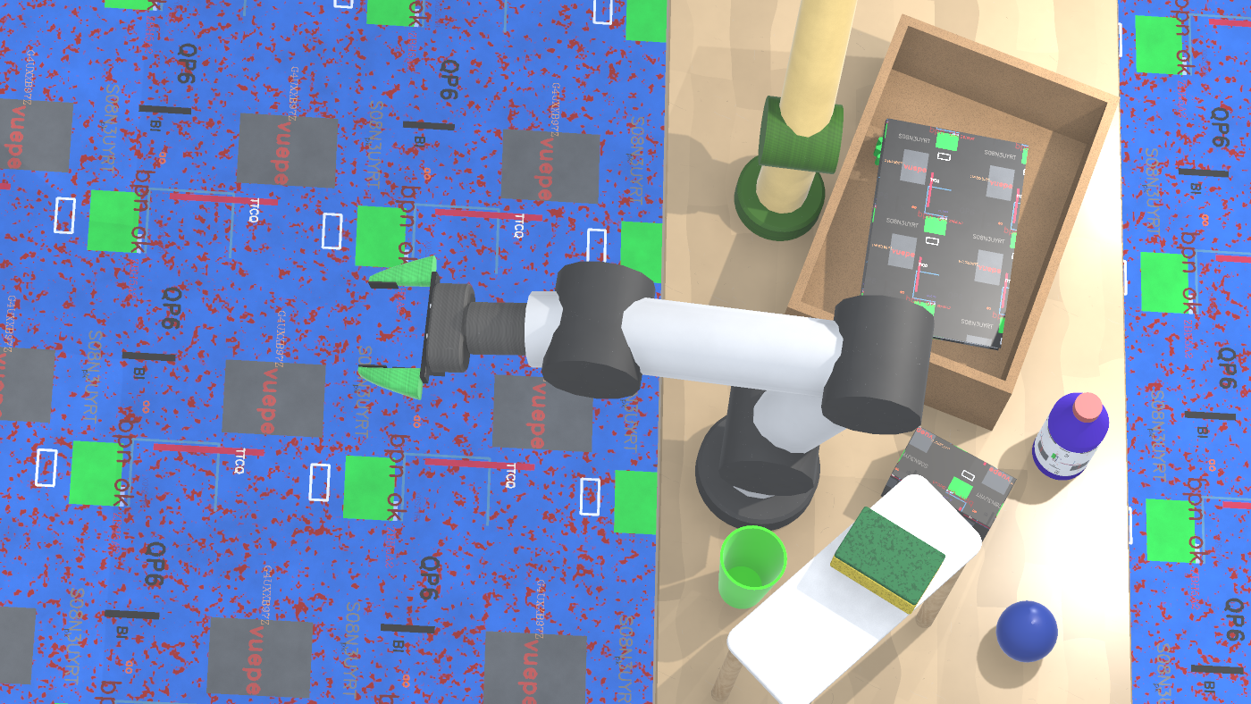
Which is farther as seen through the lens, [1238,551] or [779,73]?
[1238,551]

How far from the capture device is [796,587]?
4427mm

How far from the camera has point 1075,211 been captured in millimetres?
4737

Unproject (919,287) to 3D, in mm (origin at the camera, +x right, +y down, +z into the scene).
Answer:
(324, -71, 4750)

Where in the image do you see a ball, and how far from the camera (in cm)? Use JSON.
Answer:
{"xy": [1027, 631], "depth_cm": 461.8}

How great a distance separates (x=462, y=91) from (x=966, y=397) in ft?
3.958

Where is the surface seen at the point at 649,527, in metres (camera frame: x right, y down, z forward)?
(0.030, 0.224, 5.496)

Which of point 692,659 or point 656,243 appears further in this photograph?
point 656,243

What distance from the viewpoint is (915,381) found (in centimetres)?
432.5

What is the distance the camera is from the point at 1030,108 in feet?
15.971

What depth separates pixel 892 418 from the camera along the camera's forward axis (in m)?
4.344

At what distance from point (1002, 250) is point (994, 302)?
0.060 meters

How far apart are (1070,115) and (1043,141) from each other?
0.057 metres

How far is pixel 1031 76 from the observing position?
15.740 ft

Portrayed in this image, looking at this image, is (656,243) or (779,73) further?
(656,243)

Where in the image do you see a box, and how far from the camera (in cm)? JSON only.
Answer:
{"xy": [955, 478], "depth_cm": 466.1}

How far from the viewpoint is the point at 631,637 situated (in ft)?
17.855

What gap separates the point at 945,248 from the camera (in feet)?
15.629

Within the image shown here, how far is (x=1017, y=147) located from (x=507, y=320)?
70.0 cm
